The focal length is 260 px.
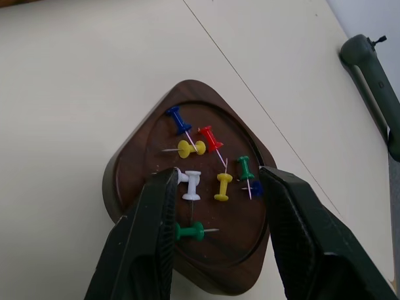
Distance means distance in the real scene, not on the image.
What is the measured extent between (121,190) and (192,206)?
0.135 feet

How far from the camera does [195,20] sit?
212mm

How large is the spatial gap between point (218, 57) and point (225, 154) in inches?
3.98

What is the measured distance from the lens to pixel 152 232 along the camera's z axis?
0.201 feet

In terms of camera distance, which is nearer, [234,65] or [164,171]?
[164,171]

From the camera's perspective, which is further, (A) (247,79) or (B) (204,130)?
(A) (247,79)

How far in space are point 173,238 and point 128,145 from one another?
2.08 inches

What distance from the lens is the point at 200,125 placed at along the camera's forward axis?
0.15 m

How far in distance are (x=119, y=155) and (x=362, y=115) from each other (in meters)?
0.46

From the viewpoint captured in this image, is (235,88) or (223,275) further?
(235,88)

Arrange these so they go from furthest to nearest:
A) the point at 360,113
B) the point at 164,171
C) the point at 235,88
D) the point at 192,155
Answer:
1. the point at 360,113
2. the point at 235,88
3. the point at 192,155
4. the point at 164,171

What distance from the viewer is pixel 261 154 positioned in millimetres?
177

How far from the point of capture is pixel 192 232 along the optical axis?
0.12 m

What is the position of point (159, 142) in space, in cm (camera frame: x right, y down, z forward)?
(-2.0, -0.4, 12.8)

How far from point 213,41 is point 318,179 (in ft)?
0.56

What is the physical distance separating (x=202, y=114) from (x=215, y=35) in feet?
0.35

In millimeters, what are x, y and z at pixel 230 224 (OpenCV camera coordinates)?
(17, 41, 142)

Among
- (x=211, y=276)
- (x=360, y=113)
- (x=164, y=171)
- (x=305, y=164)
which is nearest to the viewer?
(x=164, y=171)

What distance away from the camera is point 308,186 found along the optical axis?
74 millimetres

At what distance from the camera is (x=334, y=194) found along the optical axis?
27.7 cm

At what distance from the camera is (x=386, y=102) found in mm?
433

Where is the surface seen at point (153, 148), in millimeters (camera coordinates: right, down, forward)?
(-22, -1, 124)

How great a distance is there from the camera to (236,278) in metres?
0.13
